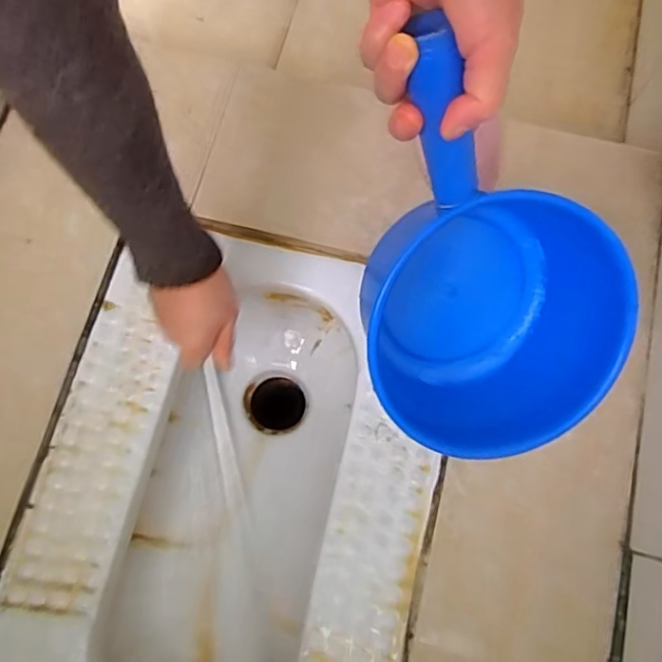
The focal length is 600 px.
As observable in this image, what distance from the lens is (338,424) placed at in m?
0.736

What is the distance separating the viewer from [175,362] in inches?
25.72

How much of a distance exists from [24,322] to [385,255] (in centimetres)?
43.0

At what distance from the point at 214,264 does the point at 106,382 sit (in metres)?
0.247

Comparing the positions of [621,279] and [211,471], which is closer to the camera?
[621,279]

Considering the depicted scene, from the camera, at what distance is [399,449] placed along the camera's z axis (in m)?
0.626

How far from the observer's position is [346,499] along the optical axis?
2.051ft

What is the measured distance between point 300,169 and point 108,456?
1.228ft

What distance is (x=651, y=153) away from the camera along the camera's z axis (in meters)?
0.662

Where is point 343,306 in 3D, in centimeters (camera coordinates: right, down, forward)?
(1.5, -3.1, 66.6)

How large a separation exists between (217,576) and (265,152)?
47.8cm

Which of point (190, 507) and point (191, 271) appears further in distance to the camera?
point (190, 507)

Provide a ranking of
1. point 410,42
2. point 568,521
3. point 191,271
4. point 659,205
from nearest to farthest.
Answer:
point 410,42 → point 191,271 → point 568,521 → point 659,205

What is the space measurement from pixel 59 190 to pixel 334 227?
328 mm

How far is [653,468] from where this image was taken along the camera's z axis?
57.1cm

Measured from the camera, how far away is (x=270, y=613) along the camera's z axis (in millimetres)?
660

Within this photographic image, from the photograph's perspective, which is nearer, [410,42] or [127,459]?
[410,42]

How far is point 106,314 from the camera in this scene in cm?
66.4

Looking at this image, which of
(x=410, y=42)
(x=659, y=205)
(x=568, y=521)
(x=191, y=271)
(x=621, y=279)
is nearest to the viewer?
(x=410, y=42)

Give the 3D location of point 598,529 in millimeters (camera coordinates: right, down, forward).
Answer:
(262, 190, 588)

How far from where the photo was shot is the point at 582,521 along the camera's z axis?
58.8cm

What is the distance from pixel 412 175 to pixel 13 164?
1.529 ft

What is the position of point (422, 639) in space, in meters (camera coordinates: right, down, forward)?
(0.086, 0.284, 0.570)
